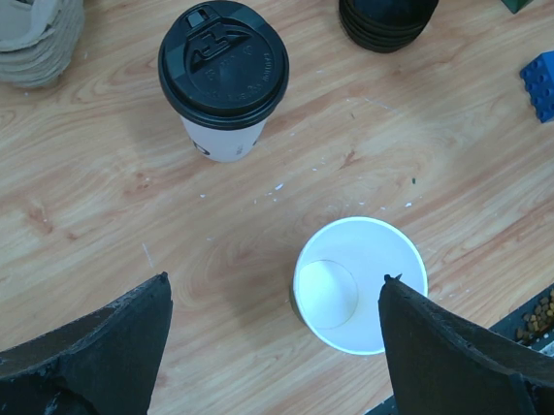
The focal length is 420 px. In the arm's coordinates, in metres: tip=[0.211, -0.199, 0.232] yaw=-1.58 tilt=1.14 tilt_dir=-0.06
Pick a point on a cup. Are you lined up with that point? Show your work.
Cup: pixel (358, 251)
Spot straight below the gripper: (246, 318)
Gap right in the picture: about 0.083 m
Gap up in the picture: about 0.050 m
Picture right, in the arm's axes = (cos(yaw), sin(yaw)) = (cos(-1.58), sin(-1.58)) = (-0.009, -1.000)
Picture up, in the arm's axes = (-sin(yaw), cos(yaw)) = (1.000, -0.009)
Move = gap right * picture right + gap up * picture up = 0.083 * (-0.009, -1.000) + 0.050 * (1.000, -0.009) = (0.049, -0.083) m
Target = tip + move = (0.211, -0.199) + (0.049, -0.083) = (0.260, -0.282) m
Distance to move = sqrt(0.049^2 + (-0.083)^2) = 0.096 m
Lined up (within 0.02 m)? 0.096 >= 0.02, so no
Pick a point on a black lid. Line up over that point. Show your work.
Black lid: pixel (224, 57)
Spot straight below the gripper: (246, 318)
Gap right in the picture: about -0.025 m
Gap up in the picture: about 0.166 m
Picture right, in the arm's axes = (cos(yaw), sin(yaw)) = (cos(-1.58), sin(-1.58)) = (-0.009, -1.000)
Picture up, in the arm's axes = (-sin(yaw), cos(yaw)) = (1.000, -0.009)
Move = gap right * picture right + gap up * picture up = -0.025 * (-0.009, -1.000) + 0.166 * (1.000, -0.009) = (0.166, 0.024) m
Target = tip + move = (0.211, -0.199) + (0.166, 0.024) = (0.377, -0.175) m
Distance to move = sqrt(0.166^2 + 0.024^2) = 0.168 m
Lined up to begin with (within 0.02 m)? 0.168 >= 0.02, so no
